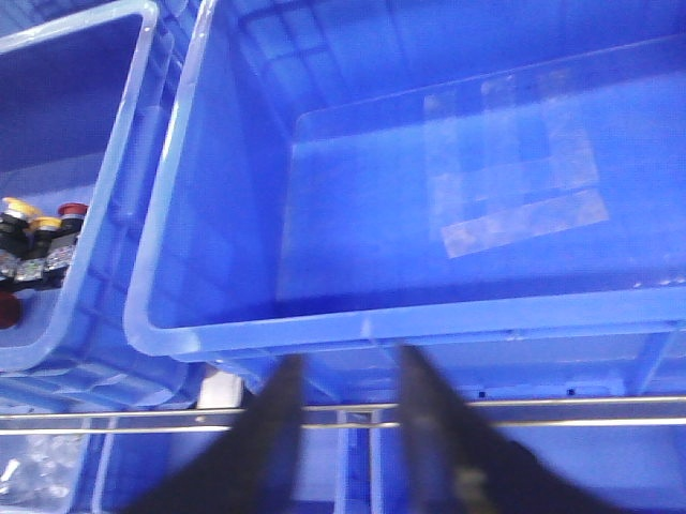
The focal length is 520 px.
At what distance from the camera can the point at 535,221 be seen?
0.422m

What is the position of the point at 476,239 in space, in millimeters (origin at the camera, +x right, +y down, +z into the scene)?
(106, -5, 432)

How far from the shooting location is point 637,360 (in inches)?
11.35

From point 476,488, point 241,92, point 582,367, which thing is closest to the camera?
point 476,488

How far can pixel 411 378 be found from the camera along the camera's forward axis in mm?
106

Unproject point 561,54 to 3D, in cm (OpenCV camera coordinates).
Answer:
(19.3, -17.3, 47.9)

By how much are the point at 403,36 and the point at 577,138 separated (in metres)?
0.174

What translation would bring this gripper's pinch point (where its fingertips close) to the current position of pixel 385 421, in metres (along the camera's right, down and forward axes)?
(0.027, 0.093, 0.258)

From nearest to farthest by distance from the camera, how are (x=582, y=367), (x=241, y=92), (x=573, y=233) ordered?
(x=582, y=367) → (x=573, y=233) → (x=241, y=92)

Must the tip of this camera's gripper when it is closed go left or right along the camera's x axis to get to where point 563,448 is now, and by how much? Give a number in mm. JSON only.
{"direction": "right", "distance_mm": 30}

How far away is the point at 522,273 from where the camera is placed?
0.406 m

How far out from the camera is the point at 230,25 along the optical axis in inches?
17.71

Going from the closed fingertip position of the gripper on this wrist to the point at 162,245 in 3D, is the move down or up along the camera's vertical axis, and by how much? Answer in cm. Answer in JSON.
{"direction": "up", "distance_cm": 3.2}

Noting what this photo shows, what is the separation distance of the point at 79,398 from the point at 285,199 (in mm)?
241

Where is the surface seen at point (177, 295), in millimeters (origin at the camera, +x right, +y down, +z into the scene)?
(-109, 32, 339)

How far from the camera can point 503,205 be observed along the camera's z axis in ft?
1.444

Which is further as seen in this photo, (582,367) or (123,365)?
(123,365)

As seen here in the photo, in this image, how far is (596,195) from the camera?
412mm

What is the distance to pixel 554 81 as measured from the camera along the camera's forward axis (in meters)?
0.474

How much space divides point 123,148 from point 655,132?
40.8cm

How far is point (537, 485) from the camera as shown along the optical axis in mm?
71

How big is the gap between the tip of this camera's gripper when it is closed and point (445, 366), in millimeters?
197

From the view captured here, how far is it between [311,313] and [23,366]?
0.211 meters

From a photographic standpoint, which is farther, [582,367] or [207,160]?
[207,160]

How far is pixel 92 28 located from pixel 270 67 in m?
0.162

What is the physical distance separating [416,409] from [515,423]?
23 millimetres

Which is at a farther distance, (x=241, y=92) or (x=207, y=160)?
(x=241, y=92)
